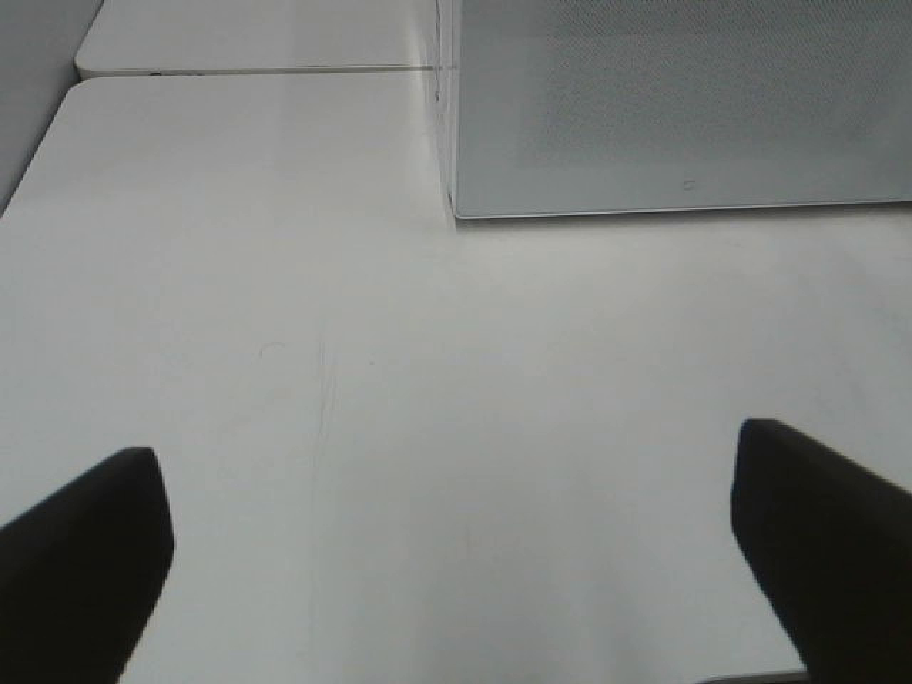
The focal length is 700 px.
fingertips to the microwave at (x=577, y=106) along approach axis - 38.9 cm
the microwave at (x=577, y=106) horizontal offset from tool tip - Right: 8.9 cm
